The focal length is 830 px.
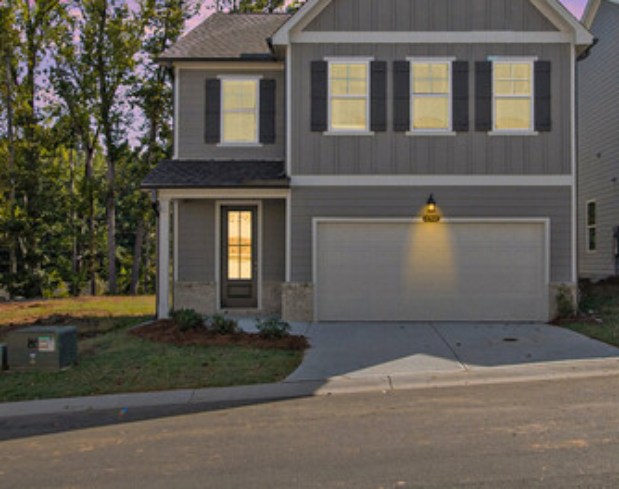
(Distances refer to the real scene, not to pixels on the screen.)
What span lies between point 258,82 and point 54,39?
582 inches

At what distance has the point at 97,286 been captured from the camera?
32.5 m

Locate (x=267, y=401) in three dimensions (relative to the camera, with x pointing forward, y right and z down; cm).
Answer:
(1072, -50, 194)

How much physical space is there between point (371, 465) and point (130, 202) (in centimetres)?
3118

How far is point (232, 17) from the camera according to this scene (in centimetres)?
2191

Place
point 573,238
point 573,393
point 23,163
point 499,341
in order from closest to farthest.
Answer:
point 573,393 < point 499,341 < point 573,238 < point 23,163

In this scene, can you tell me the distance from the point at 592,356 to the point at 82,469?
7824 millimetres

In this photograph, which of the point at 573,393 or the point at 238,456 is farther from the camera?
the point at 573,393

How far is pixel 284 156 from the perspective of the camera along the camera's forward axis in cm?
1873

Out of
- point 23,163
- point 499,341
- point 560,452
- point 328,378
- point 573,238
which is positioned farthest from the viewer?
point 23,163

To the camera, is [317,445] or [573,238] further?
[573,238]

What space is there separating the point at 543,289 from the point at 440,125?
4026 mm

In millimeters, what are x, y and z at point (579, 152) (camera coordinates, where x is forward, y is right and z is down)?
(28418, 9481, -3210)

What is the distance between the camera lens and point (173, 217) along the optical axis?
1849cm

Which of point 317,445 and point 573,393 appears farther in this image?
point 573,393

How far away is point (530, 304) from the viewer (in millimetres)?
16983

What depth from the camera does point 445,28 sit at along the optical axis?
1702cm

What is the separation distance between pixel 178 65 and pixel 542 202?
869 cm

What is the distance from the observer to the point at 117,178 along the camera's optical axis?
119 feet

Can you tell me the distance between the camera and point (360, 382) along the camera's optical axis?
37.9ft

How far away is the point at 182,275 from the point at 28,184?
14.8m

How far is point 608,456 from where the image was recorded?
23.1ft

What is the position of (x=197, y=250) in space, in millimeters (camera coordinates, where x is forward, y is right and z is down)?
(18737, -2458, 115)
